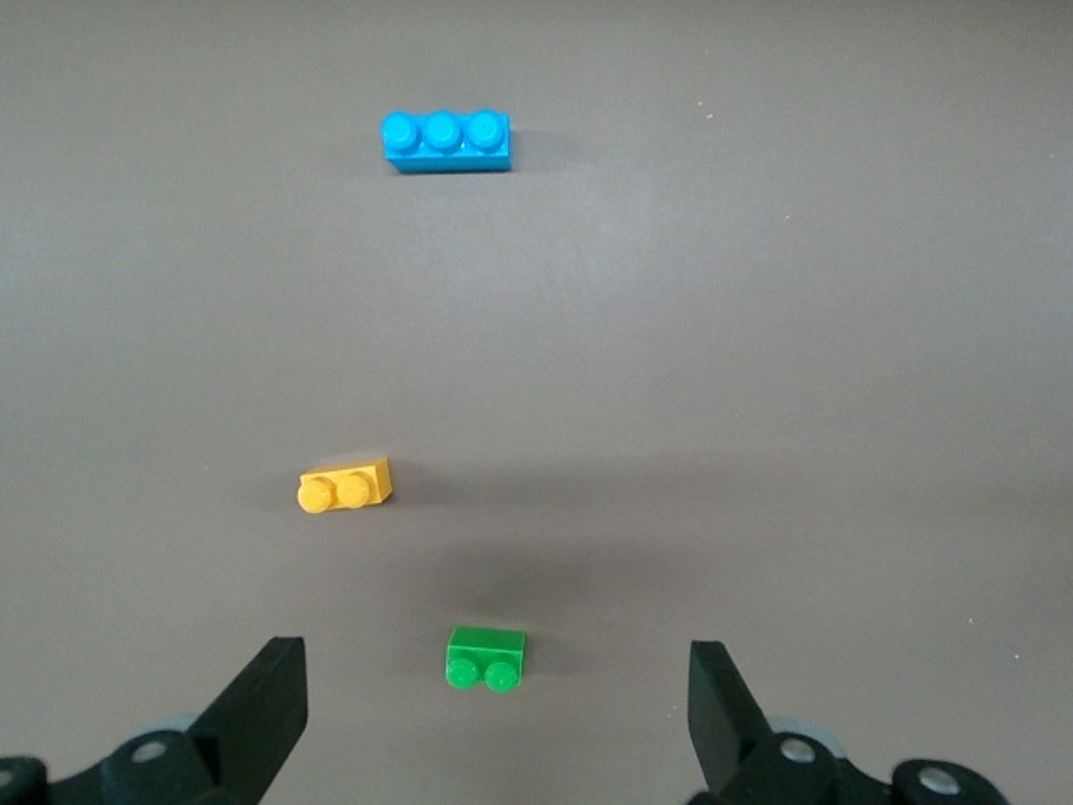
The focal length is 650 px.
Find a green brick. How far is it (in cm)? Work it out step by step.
Pixel: (482, 654)
Endpoints: (446, 655), (523, 662)
Apparent size = √((523 - 446)² + (662 - 655)²) = 77 px
Real size ≈ 6.3 cm
Distance = focal length · real size / apparent size = 650 · 6.3 / 77 = 53.2 cm
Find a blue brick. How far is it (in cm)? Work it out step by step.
Pixel: (441, 141)
Endpoints: (384, 141), (508, 141)
Apparent size = 508 - 384 = 124 px
Real size ≈ 9.2 cm
Distance = focal length · real size / apparent size = 650 · 9.2 / 124 = 48.2 cm
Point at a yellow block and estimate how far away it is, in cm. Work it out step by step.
Pixel: (352, 485)
Endpoints: (297, 495), (389, 480)
Apparent size = √((389 - 297)² + (495 - 480)²) = 93 px
Real size ≈ 7.2 cm
Distance = focal length · real size / apparent size = 650 · 7.2 / 93 = 50.3 cm
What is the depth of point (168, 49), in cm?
52.1
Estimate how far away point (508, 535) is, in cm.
56.0
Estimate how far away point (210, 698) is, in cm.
58.4
